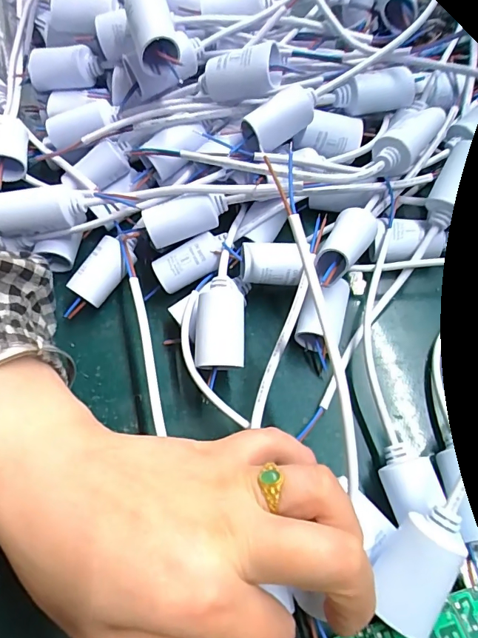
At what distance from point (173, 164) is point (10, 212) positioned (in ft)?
0.344

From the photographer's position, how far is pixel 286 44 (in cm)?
28.6

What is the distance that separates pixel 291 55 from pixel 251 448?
25.1 centimetres

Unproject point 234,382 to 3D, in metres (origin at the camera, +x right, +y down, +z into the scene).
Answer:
(-0.003, 0.039, 0.264)

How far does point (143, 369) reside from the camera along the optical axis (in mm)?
271

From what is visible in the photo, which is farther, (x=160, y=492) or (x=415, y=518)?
(x=415, y=518)

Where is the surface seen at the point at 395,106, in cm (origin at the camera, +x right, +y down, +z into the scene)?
(10.6, -14.4, 29.4)

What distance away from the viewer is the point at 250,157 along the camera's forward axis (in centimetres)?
26.5

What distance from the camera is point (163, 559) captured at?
0.146 metres

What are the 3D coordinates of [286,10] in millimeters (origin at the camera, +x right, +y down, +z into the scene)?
(32, -205, 288)

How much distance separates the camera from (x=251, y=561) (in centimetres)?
15.2

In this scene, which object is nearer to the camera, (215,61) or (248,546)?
(248,546)

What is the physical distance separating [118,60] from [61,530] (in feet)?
0.963

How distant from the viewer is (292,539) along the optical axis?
15.3 centimetres

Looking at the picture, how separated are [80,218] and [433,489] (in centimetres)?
24.9

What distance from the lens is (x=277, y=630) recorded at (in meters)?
0.160

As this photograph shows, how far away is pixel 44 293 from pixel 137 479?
11.7 cm

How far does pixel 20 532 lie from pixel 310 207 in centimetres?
25.0

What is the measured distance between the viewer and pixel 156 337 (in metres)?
0.283

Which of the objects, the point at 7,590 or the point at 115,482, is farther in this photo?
the point at 7,590

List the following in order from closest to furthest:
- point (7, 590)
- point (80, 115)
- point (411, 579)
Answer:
point (411, 579) < point (7, 590) < point (80, 115)

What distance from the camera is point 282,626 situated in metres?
0.162

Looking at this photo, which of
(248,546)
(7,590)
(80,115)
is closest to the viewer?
(248,546)
